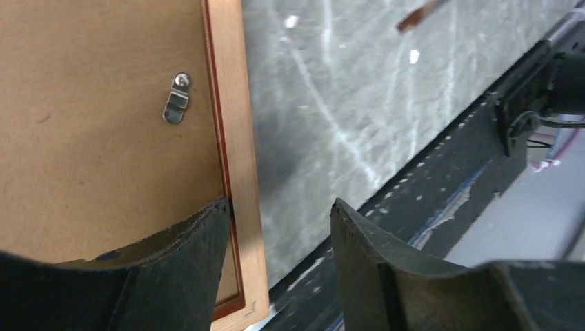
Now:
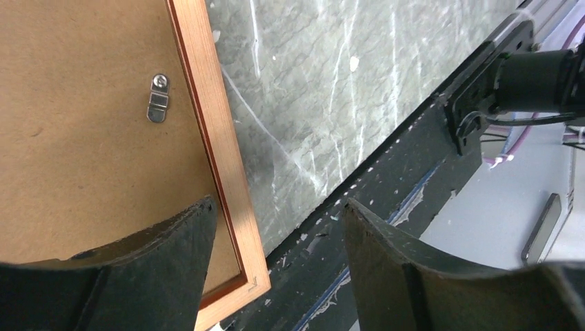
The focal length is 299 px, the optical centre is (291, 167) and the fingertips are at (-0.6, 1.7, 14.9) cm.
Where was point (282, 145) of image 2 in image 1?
[343, 133]
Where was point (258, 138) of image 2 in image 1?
[322, 125]
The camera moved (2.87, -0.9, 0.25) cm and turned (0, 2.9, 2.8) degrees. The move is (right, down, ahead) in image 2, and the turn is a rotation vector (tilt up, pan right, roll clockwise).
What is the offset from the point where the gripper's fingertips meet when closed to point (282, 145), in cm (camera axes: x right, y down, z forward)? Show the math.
In image 1: (343, 133)
Lens distortion: small
Corrected for the turn = (343, 133) rotated by (0, -2.9, -2.8) degrees = (326, 131)
Disparity in x = 326 - 282 = 44 px
Pixels from centre = 326 - 291 = 35 px
Depth = (focal length × move right - pixels from centre × move ahead) / disparity = (299 × 2.87 - 35 × 0.25) / 44 = (858.13 - 8.75) / 44 = 849.38 / 44 = 19.3 cm
Right of the camera = (x - centre x) × depth / focal length = (282 - 291) × 19.3 / 299 = -0.6 cm
Down from the camera = (y - centre y) × depth / focal length = (145 - 167) × 19.3 / 299 = -1.4 cm
Offset = (right, down, depth) - fingertips = (-0.6, -1.4, 19.3) - (-0.6, 1.7, 14.9) = (0.0, -3.1, 4.4) cm
Between the fingers? no
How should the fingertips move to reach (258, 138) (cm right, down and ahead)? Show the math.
In image 1: (322, 125)
Lens distortion: small
Corrected for the turn = (322, 125) rotated by (0, -2.9, -2.8) degrees = (305, 124)
Disparity in x = 305 - 258 = 47 px
Pixels from centre = 305 - 291 = 14 px
Depth = (focal length × move right - pixels from centre × move ahead) / disparity = (299 × 2.87 - 14 × 0.25) / 47 = (858.13 - 3.5) / 47 = 854.63 / 47 = 18.2 cm
Right of the camera = (x - centre x) × depth / focal length = (258 - 291) × 18.2 / 299 = -2.0 cm
Down from the camera = (y - centre y) × depth / focal length = (138 - 167) × 18.2 / 299 = -1.8 cm
Offset = (right, down, depth) - fingertips = (-2.0, -1.8, 18.2) - (-0.6, 1.7, 14.9) = (-1.4, -3.5, 3.3) cm
Between the fingers? no
